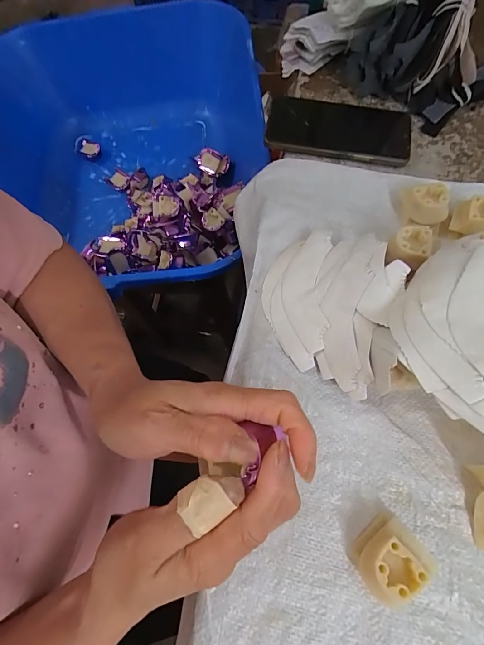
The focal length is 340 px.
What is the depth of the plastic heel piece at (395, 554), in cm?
24.0
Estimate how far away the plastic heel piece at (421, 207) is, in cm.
34.5
